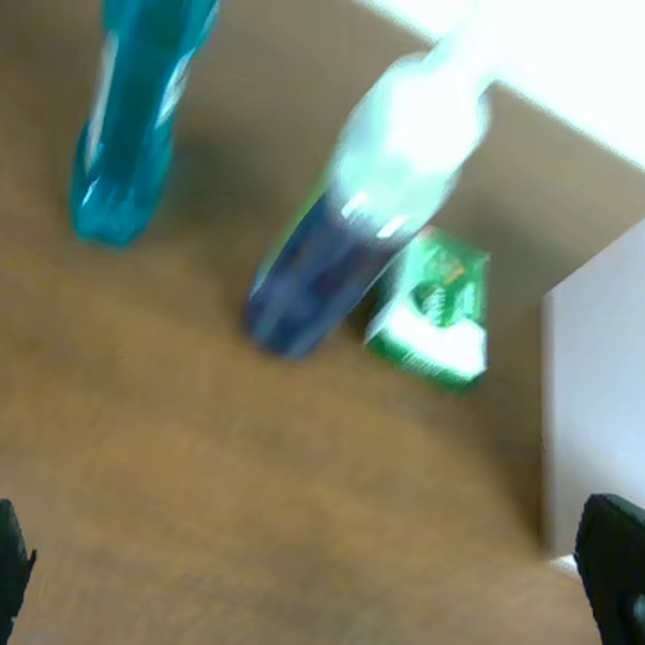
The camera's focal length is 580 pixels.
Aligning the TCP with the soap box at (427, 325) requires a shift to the right.
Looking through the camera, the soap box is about 28.7 cm away.
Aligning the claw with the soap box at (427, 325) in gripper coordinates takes 5.8 cm right and 5.5 cm down.
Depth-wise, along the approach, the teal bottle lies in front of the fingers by 13.4 cm.
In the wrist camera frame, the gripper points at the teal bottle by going up.
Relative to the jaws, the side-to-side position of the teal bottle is 4.8 cm left.
